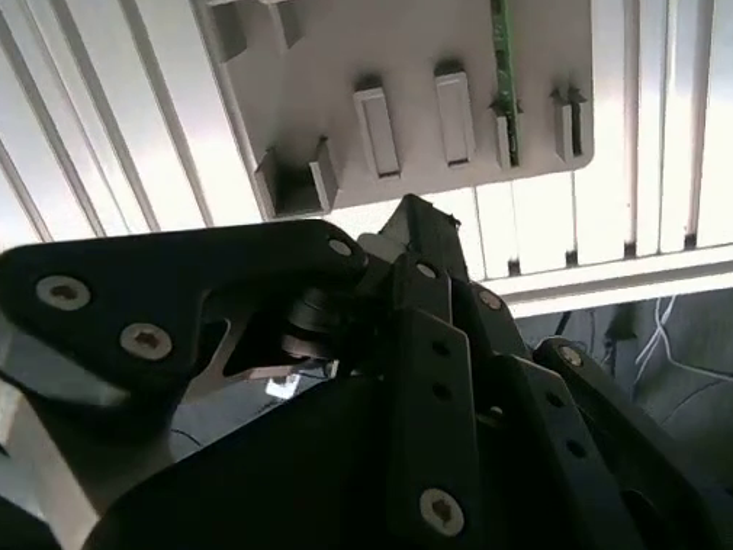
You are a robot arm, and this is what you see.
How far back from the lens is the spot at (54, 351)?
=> 69 millimeters
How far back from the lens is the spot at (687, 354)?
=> 1459 millimeters
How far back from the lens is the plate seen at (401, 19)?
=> 313 millimeters
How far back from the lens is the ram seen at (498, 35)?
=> 304 millimeters
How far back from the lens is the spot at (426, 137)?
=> 346 millimeters
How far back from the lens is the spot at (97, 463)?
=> 70 millimeters
